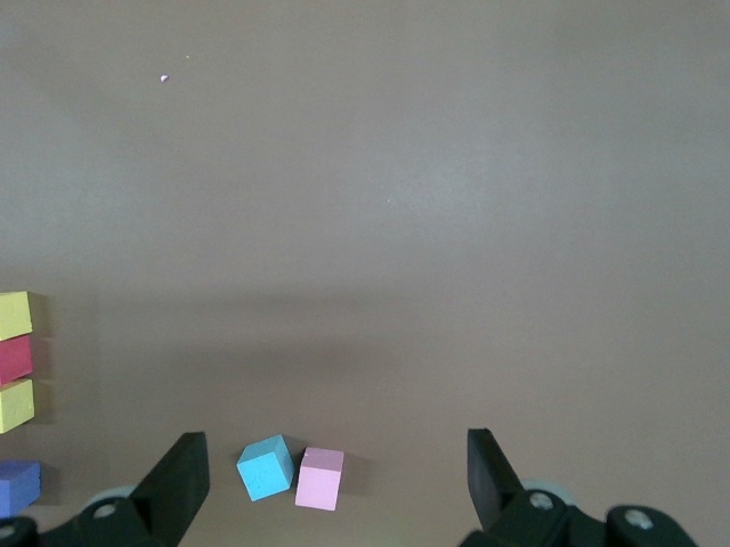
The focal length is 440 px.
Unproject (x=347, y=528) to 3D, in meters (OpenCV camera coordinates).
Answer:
(-0.033, 0.403, 0.697)

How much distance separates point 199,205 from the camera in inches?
25.56

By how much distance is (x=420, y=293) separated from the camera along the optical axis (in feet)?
2.148

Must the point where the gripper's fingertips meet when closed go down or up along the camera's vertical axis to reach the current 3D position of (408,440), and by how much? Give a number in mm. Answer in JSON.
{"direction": "down", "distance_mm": 195}

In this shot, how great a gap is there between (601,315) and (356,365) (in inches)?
14.67

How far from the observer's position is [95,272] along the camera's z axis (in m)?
0.664

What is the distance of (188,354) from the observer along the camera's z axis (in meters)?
0.675

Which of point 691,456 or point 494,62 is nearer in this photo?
point 494,62

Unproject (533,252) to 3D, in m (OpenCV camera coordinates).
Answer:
(0.242, -0.034, 0.644)

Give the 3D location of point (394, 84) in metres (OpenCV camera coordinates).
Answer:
(0.037, -0.271, 0.625)

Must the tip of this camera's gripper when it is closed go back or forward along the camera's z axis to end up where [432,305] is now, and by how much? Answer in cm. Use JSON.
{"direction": "forward", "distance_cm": 49.2}

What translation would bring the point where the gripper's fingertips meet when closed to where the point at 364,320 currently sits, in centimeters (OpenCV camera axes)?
(0.6, 0.8, 49.8)

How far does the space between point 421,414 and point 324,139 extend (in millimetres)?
435

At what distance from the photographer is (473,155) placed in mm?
632

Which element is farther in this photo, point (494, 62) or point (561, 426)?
point (561, 426)

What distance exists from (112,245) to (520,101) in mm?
634

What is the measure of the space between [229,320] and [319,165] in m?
0.269

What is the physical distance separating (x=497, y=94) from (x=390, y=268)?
29.1 cm

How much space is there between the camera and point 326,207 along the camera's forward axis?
2.118 ft

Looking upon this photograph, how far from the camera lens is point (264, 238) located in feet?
2.143

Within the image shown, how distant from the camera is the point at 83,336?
675mm

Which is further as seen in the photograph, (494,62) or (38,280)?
(38,280)

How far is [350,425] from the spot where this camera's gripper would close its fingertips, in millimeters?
544

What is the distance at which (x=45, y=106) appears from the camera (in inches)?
25.10

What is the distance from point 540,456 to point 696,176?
1.549 feet
